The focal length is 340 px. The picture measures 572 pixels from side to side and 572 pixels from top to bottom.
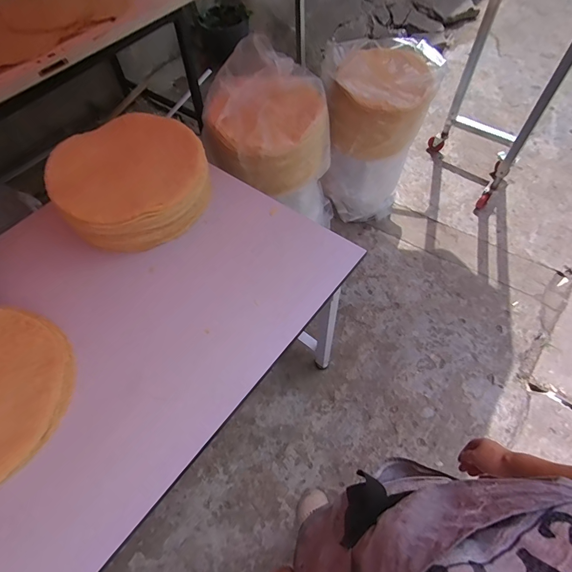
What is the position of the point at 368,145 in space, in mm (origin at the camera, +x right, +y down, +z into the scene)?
(320, -545, 1340)

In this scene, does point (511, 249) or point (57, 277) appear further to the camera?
point (511, 249)

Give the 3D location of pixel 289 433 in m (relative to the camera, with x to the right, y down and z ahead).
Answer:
(0.011, 0.558, 1.303)

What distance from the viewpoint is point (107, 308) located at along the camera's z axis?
781 millimetres

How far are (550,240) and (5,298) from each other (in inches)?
85.58

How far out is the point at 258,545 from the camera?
1.142m

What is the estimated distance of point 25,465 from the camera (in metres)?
0.615

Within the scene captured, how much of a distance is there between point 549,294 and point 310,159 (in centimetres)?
130.5

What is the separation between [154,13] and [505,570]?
2.034 m

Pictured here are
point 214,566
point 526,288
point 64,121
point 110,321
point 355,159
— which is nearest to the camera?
point 110,321

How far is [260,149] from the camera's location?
3.258 feet

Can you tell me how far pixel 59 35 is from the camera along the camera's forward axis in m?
1.454

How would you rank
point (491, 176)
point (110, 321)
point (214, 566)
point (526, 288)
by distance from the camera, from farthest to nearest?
point (491, 176), point (526, 288), point (214, 566), point (110, 321)

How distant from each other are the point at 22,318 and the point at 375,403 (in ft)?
3.813

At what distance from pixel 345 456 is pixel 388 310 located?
25.22 inches

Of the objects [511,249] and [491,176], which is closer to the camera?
[511,249]

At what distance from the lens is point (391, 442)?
4.179 feet

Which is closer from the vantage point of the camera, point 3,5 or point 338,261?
point 338,261

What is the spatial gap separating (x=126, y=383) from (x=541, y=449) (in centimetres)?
141.9

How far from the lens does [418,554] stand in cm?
24.5

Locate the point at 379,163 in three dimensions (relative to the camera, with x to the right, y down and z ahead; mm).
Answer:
(402, -524, 1482)

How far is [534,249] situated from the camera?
1695mm

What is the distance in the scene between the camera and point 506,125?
2.264 metres
